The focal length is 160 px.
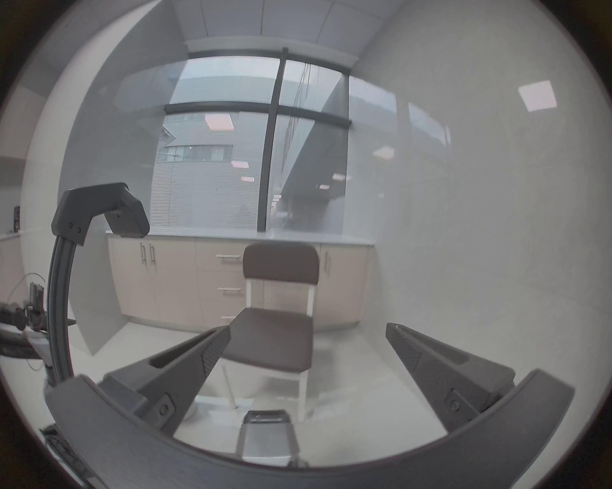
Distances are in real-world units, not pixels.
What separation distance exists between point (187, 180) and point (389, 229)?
1.729m

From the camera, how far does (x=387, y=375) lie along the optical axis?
0.816 meters

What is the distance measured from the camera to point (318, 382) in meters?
0.791

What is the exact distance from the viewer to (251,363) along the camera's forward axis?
1.525 feet

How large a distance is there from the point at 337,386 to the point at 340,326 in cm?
56.7

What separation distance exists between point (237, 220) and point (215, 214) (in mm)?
217

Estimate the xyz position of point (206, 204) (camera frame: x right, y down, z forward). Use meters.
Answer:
(-0.910, -0.357, 1.336)

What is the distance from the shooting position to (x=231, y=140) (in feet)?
4.175

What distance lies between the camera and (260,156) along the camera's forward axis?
1.351m

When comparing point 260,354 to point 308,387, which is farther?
point 308,387

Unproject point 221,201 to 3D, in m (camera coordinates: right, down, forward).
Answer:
(-0.765, -0.379, 1.357)

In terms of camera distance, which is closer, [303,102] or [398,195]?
[398,195]

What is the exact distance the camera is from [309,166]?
1.521m

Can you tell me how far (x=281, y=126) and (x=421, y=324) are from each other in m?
1.914

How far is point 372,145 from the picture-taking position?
3.842 feet

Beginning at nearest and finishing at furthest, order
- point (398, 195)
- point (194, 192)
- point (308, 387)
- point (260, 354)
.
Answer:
point (260, 354), point (308, 387), point (398, 195), point (194, 192)

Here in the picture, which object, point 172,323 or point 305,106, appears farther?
point 305,106

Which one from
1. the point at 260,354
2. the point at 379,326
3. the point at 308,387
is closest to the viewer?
the point at 260,354

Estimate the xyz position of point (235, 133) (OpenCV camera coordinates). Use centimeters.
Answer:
(-64.7, -101.4, 126.7)

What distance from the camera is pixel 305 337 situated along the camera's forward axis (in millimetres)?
624

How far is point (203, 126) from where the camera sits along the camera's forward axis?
1183mm

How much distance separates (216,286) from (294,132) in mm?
1521

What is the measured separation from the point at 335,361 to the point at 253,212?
4.439 feet
